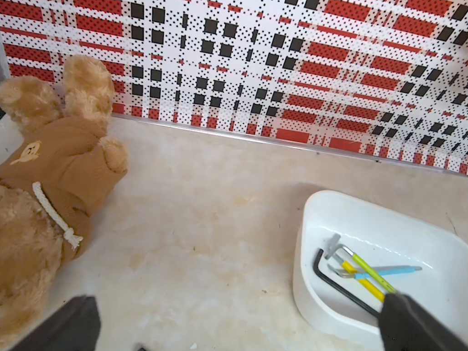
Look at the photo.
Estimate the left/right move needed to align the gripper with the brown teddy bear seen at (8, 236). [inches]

7.8 inches left.

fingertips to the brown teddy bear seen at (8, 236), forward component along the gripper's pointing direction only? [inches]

5.5 inches.

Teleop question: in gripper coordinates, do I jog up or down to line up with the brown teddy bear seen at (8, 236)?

Down.

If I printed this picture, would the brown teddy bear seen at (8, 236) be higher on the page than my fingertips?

Yes.

